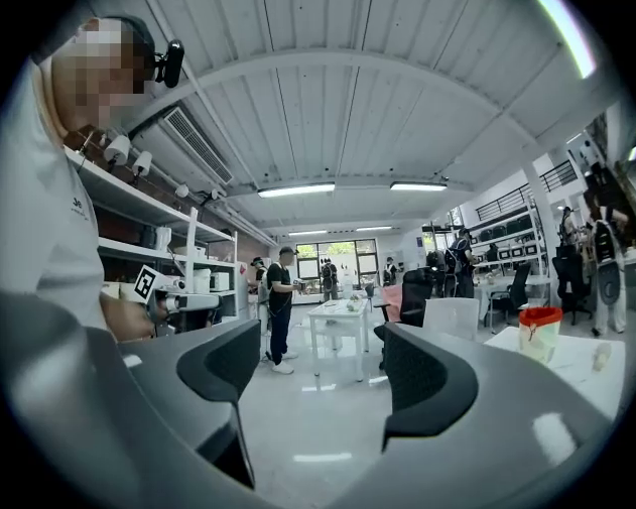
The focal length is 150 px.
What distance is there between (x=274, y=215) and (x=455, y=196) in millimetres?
4886

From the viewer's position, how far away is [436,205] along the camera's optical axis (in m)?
3.713

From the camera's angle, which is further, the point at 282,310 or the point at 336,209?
the point at 336,209

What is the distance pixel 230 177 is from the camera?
189.4 centimetres

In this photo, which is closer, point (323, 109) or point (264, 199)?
point (323, 109)

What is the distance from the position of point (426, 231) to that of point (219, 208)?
6.619 metres

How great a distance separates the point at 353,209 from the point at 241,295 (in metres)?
3.387

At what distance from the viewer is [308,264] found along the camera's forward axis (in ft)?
16.480

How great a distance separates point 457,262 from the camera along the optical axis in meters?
1.901

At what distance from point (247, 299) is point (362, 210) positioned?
360.1 centimetres

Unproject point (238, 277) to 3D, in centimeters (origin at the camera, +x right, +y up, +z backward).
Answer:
(-138.1, -41.0, -245.5)

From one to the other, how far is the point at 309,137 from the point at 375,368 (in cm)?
299.3

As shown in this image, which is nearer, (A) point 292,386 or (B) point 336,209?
(A) point 292,386

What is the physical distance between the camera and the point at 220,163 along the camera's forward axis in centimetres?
158.6

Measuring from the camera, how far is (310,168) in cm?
227.3

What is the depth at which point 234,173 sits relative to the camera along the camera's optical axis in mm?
2150

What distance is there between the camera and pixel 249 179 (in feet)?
7.797

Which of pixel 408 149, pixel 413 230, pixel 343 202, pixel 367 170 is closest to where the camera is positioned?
pixel 408 149

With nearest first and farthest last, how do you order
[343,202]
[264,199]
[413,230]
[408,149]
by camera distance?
[408,149], [264,199], [343,202], [413,230]

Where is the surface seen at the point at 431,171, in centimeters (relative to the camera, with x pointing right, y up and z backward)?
(218.6, 156.7, -226.2)

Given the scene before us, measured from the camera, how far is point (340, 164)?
2183mm

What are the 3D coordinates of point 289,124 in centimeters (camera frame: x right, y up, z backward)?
(-33.1, 150.2, -140.5)

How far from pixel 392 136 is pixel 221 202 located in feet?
9.537
